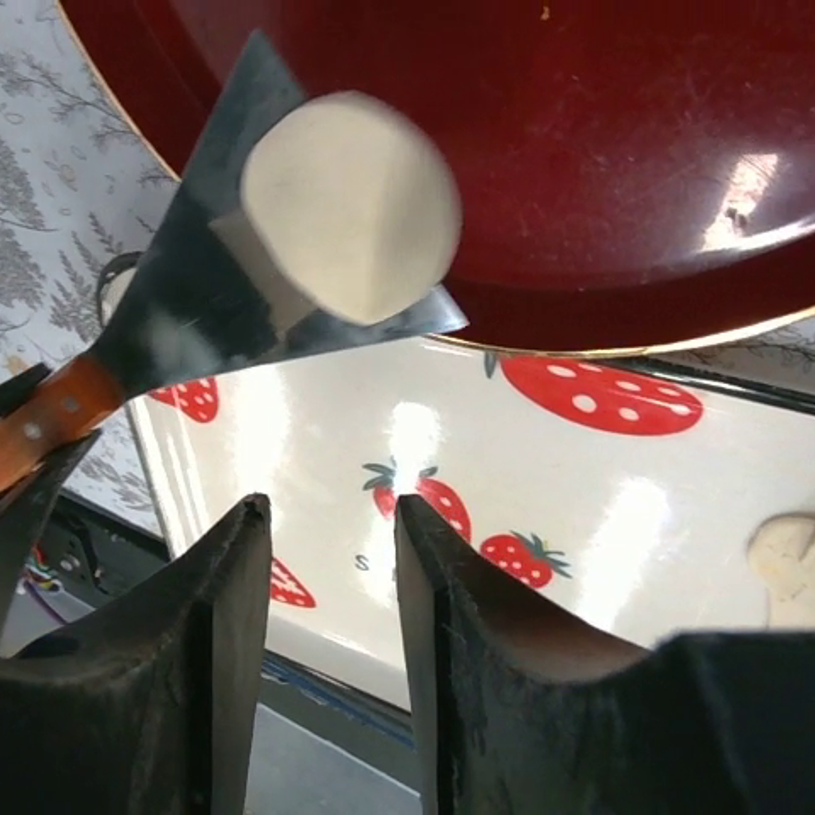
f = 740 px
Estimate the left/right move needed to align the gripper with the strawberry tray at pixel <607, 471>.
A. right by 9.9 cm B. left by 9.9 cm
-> A. right by 9.9 cm
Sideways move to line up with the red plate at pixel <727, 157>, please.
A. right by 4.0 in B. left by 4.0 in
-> A. right by 4.0 in
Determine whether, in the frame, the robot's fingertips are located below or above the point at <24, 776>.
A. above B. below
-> A. above
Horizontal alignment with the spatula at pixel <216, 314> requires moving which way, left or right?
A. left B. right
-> A. left
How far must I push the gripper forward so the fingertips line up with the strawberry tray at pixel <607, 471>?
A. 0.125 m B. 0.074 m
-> B. 0.074 m
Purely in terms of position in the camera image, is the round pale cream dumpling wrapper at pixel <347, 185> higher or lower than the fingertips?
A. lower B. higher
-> B. higher
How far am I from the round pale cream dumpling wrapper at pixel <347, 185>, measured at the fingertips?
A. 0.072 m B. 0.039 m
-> A. 0.072 m
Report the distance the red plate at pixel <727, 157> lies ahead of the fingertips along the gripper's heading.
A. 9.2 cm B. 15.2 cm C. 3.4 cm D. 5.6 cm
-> A. 9.2 cm
